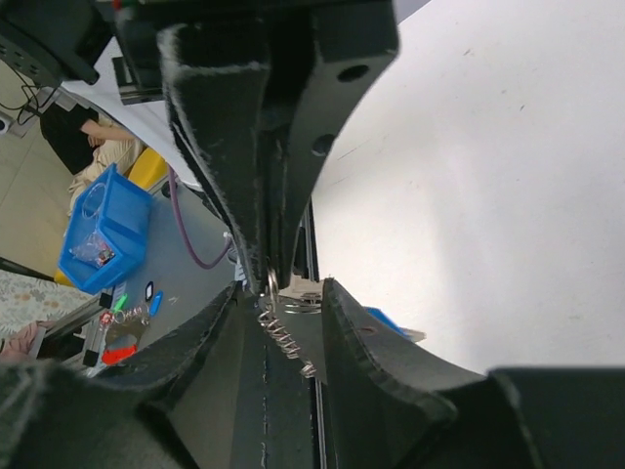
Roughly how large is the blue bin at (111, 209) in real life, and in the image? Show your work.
Physical size ≈ 24.3 cm
Edge pixels: (65, 274), (147, 192)
Size in the image = √((147 - 65)² + (274 - 192)²) = 116 px
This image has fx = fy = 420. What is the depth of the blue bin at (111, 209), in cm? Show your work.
Depth = focal length · physical size / size in the image = 420 · 24.3 / 116 = 88.0 cm
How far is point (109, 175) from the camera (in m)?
0.902
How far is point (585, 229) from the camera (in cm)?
34.0
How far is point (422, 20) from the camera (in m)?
0.615
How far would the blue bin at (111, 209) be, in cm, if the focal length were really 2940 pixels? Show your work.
Depth = focal length · physical size / size in the image = 2940 · 24.3 / 116 = 615.9 cm
